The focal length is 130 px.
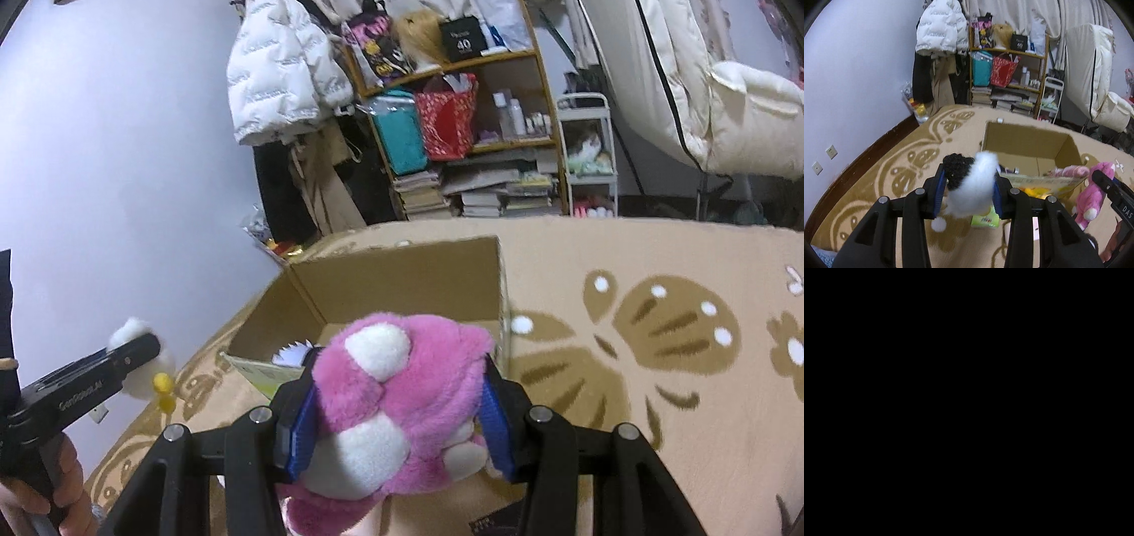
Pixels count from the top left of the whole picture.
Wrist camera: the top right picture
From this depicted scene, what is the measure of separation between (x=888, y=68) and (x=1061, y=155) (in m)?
1.308

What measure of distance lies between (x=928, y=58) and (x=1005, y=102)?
83.0cm

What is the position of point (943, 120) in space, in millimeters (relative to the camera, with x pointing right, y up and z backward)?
(-105, 67, -570)

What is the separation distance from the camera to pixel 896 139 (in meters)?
1.170

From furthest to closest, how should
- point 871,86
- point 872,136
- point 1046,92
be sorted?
point 1046,92
point 872,136
point 871,86

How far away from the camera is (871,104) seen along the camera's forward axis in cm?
83.4

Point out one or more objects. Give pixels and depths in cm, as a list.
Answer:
- white jacket [940,30]: 65.3 cm
- cluttered shelf [1008,78]: 97.7 cm
- green tissue pack [985,218]: 20.3 cm
- beige patterned rug [919,160]: 36.4 cm
- pink roll [1067,171]: 19.6 cm
- yellow plush [1032,190]: 21.4 cm

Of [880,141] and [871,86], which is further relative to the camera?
[880,141]

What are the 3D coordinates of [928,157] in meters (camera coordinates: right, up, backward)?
(-0.119, -0.071, -0.373)

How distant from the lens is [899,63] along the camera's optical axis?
36.91 inches

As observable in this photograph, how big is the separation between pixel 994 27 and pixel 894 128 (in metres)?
1.384

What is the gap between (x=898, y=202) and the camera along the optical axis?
0.067 m

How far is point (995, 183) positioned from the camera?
0.090 metres

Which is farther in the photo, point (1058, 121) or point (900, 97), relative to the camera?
point (1058, 121)

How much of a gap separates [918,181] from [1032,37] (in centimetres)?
127.7

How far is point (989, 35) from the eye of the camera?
87.7 cm

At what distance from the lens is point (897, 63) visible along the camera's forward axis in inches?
36.08

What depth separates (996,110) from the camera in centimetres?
62.9
